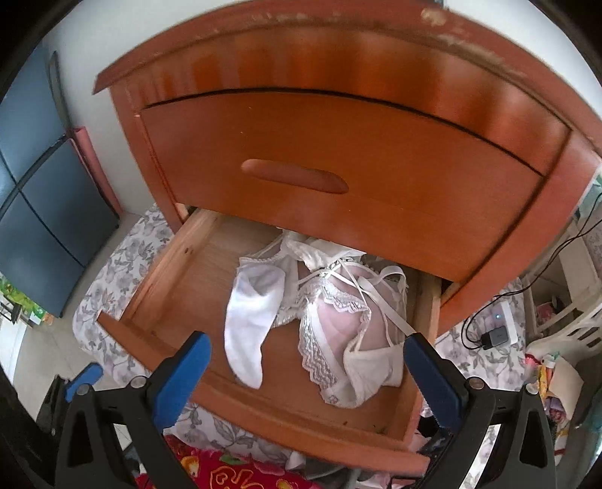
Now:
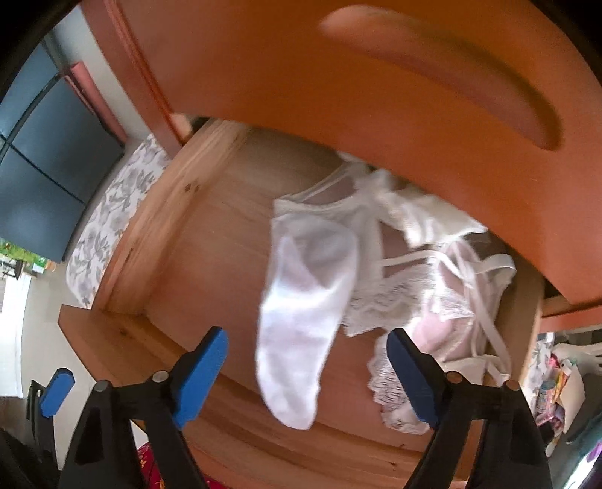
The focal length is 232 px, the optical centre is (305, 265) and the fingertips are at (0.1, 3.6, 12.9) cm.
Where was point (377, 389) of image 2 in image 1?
[310, 369]
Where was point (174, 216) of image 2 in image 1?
[177, 268]
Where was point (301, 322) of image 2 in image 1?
[250, 316]
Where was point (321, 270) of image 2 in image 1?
[262, 290]
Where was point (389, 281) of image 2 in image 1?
[300, 290]
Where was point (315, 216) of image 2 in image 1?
[263, 264]
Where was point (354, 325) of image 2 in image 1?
[281, 318]
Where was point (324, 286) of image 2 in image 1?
[262, 296]
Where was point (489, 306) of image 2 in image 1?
[399, 308]
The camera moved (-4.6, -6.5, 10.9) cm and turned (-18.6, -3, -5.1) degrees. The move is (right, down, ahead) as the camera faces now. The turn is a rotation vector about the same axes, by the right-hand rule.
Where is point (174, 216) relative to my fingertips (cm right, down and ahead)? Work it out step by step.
In image 1: (177, 268)
Lens distortion: too large to triangulate
Depth ≈ 19.0 cm
Right of the camera ≈ -12.4 cm
Down from the camera ≈ -4.6 cm
From the fingertips = (right, down, depth) - fingertips = (-12.4, -4.6, 19.0) - (0.1, 3.6, 12.9) = (-12.5, -8.2, 6.1) cm
Is that point where the fingertips would close? no
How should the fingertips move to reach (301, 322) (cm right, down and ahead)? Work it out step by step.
In image 1: (250, 316)
Lens distortion: small
With the camera's turn undone = (250, 316) rotated by (18.6, 3, 5.1) degrees = (263, 235)
Parallax in y = 235 - 322 = -87 px
Pixels from centre = 235 - 265 = -30 px
Depth = (focal length × move down - pixels from centre × move ahead) / parallax = (232 × (-6.5) - (-30) × 10.9) / (-87) = (-1508 - (-327)) / (-87) = -1181 / (-87) = 13.6 cm
Right of the camera = (x - centre x) × depth / focal length = (301 - 305) × 13.6 / 232 = -0.2 cm
Down from the camera = (y - centre y) × depth / focal length = (322 - 265) × 13.6 / 232 = 3.3 cm
From the fingertips = (right, down, depth) - fingertips = (-0.2, 3.3, 13.6) - (0.1, 3.6, 12.9) = (-0.3, -0.3, 0.7) cm
Is that point where the fingertips would close? maybe
